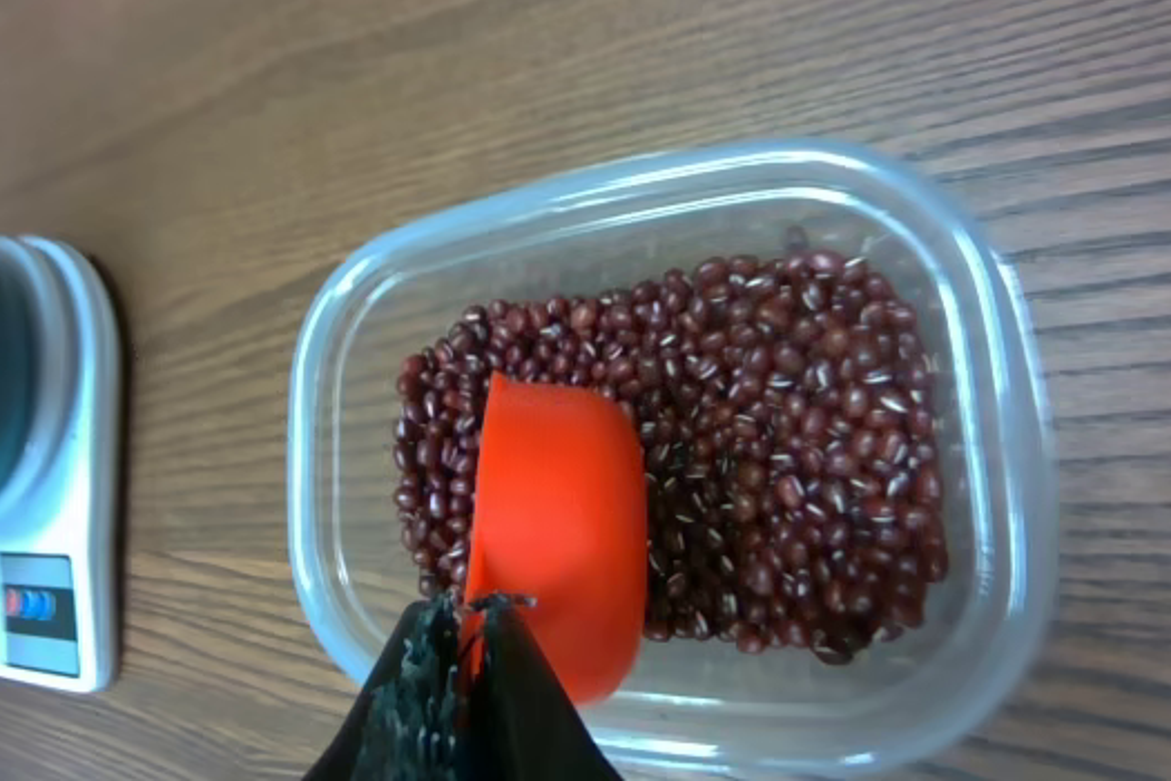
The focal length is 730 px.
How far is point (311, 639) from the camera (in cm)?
27.3
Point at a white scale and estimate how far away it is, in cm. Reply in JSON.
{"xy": [21, 570], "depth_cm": 34.4}
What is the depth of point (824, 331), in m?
0.159
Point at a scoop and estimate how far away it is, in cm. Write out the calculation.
Pixel: (560, 509)
Edge pixels: (474, 533), (645, 550)
Size in pixels = √((645 − 474)² + (550 − 533)²) = 172 px
Actual size ≈ 3.2 cm
Depth = focal length × actual size / size in pixels = 730 × 3.2 / 172 = 13.6 cm
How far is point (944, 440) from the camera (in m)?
0.151
